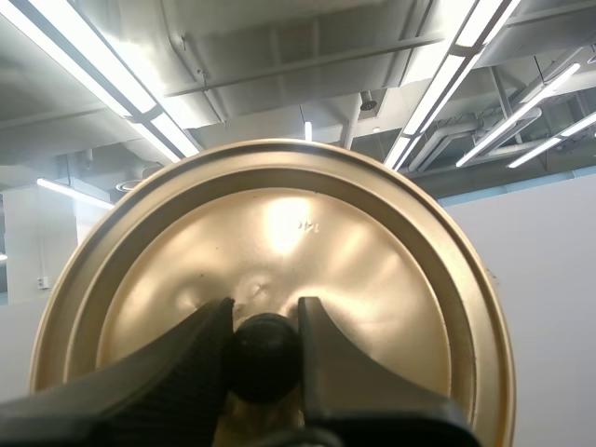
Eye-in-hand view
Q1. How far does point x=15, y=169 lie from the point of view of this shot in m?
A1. 3.05

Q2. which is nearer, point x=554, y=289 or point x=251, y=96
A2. point x=554, y=289

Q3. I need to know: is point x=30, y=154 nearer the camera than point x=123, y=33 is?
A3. No.

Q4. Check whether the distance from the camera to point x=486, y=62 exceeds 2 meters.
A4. Yes.

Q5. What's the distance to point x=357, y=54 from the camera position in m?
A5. 2.11

